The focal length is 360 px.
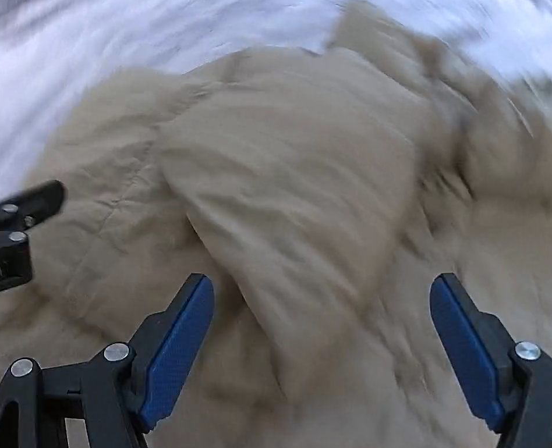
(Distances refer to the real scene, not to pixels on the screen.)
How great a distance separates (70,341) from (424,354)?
0.645 ft

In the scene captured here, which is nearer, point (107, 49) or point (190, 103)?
point (190, 103)

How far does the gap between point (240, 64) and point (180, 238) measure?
12.5cm

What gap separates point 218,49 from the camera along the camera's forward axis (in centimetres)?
30.9

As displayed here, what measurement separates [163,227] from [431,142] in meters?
0.177

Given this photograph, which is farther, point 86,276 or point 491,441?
point 86,276

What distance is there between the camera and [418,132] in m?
0.201

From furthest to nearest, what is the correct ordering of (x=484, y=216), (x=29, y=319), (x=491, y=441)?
(x=484, y=216) → (x=29, y=319) → (x=491, y=441)

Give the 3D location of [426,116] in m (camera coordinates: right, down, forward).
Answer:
(0.095, -0.068, 0.207)

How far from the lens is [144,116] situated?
0.217 meters

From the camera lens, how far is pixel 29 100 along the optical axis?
0.294 meters

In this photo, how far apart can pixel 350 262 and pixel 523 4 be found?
0.535m

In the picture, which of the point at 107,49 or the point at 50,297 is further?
the point at 107,49

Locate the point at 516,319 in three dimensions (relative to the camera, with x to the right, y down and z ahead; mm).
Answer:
(147, 64, 182)

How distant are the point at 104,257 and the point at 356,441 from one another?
164 millimetres

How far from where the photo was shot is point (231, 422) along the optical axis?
0.157 meters

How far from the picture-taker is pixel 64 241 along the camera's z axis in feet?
0.625

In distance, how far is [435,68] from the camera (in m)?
0.220

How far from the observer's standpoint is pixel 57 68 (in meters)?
0.315

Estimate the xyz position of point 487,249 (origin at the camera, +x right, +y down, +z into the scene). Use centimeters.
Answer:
(13.8, 2.0, 20.7)

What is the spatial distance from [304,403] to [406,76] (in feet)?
0.691

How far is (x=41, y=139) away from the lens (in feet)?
0.873

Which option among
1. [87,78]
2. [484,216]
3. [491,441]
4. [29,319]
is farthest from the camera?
[87,78]
